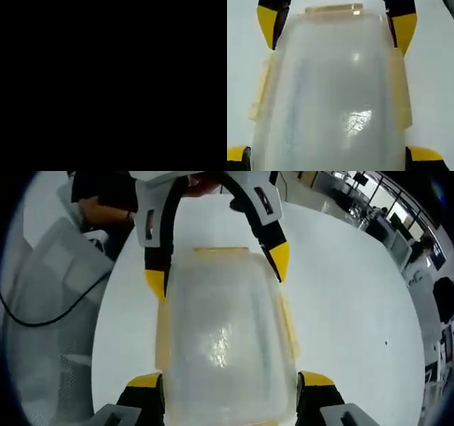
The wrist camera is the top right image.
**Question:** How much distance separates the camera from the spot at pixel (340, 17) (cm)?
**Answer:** 19.6

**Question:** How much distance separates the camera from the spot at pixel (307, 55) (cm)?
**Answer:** 18.3

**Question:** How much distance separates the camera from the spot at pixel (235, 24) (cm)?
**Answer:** 30.1

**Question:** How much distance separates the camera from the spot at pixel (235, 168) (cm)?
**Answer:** 7.2

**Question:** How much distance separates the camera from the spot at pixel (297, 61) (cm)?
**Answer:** 18.1

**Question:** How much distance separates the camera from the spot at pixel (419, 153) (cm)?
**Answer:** 9.9

